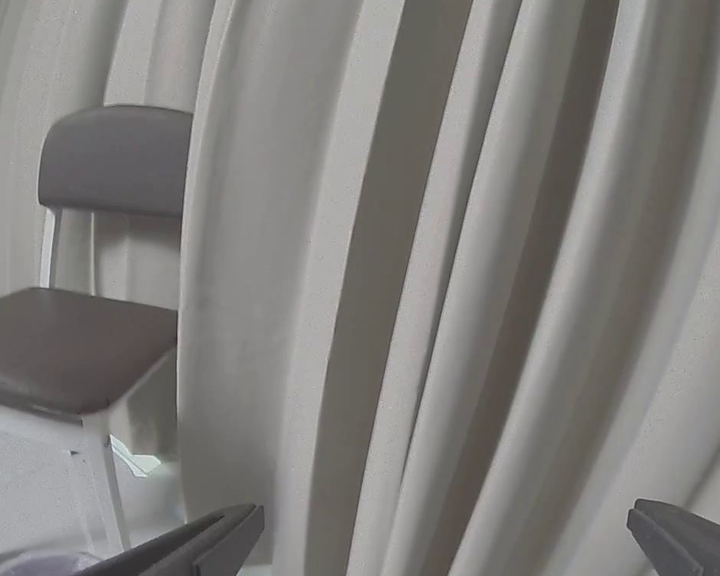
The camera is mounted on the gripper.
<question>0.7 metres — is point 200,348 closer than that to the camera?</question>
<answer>Yes</answer>
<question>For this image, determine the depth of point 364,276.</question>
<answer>42.0 centimetres, roughly.</answer>
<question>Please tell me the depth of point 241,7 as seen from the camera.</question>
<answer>43.2 centimetres, roughly.</answer>
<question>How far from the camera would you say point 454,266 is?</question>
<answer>That's 32.8 centimetres.</answer>
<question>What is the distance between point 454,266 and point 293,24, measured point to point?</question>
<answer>The distance is about 36.8 centimetres.</answer>
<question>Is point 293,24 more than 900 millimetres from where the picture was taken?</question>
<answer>No</answer>
